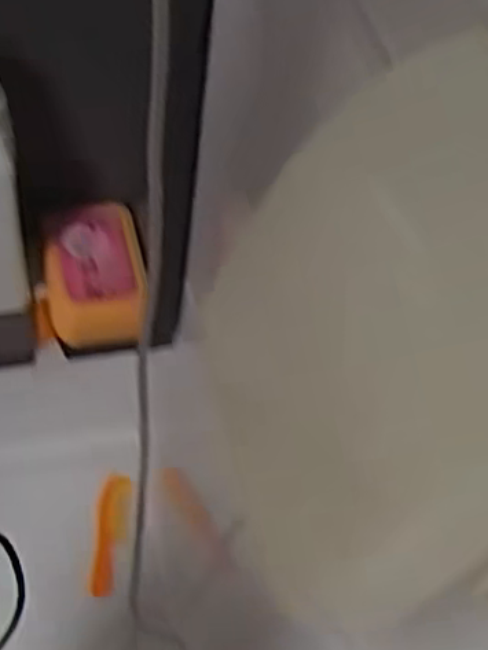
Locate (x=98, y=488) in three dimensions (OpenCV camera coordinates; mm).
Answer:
(-157, 177, 942)

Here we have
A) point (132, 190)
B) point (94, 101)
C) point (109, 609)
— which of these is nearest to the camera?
point (94, 101)

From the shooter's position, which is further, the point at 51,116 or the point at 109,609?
the point at 109,609

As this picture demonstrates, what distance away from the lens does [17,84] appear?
58.6cm

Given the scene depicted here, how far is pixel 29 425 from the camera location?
91.2 cm

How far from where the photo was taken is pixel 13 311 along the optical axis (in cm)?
63.5

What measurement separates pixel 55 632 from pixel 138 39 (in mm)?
603

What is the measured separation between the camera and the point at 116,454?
3.079 ft

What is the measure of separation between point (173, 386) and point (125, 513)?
11.93 inches

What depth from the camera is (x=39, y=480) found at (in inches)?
36.59

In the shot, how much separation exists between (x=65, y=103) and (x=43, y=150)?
0.198ft

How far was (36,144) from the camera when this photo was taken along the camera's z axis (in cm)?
64.5

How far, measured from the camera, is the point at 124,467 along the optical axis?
0.942 m

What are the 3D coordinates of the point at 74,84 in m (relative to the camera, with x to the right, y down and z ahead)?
(-0.109, -0.155, 0.577)

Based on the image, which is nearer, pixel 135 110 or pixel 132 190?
pixel 135 110

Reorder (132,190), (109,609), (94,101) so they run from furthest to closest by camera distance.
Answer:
(109,609)
(132,190)
(94,101)

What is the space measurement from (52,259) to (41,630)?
452mm

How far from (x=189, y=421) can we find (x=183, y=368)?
0.047 meters

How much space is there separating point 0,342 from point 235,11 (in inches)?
10.91

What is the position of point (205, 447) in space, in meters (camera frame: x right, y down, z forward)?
(-0.032, 0.100, 0.722)

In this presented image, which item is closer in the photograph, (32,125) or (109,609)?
(32,125)

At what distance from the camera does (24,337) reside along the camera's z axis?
2.047 feet

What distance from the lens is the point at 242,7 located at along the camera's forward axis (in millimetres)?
496
